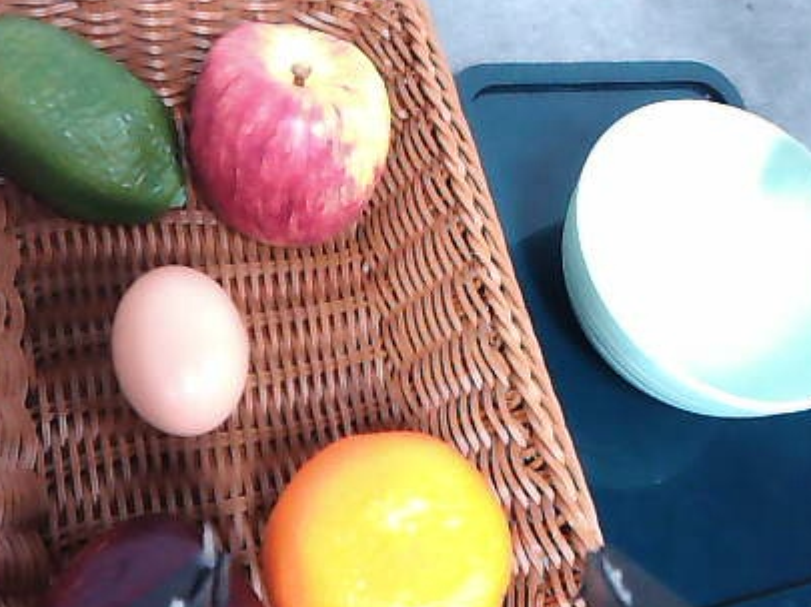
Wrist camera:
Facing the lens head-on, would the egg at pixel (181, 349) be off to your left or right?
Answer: right
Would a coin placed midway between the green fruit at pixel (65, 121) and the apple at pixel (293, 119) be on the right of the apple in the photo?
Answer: no
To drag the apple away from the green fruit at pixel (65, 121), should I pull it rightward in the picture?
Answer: yes
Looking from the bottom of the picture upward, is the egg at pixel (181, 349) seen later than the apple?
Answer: no
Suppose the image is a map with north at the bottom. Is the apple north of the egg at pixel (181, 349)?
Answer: no
